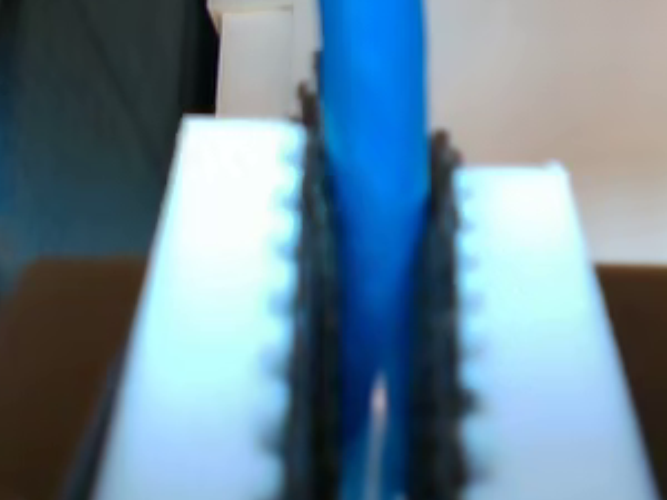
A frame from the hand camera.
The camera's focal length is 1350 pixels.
Query: Less than 3 feet between the lens and the surface at 554,54?
Result: nope
Query: So how far away from us is the surface at 539,74 in this picture?
Result: about 6.5 feet
Query: How far is the surface at 112,190 from where the picture was taken?
Result: about 5.0 feet
Query: Let me know the depth of the surface at 83,1.
Result: about 4.7 feet
Query: Is the surface at 581,101 farther from the camera than the surface at 27,3?
Result: yep
Query: Estimate the real-world distance between the surface at 539,74 and the surface at 27,3.
Result: about 3.1 feet
Query: What's the length of the vector from the surface at 581,101 to the surface at 112,190?
Result: about 2.5 feet
Query: what is distance between the surface at 83,1 and the surface at 554,54
Result: about 2.7 feet
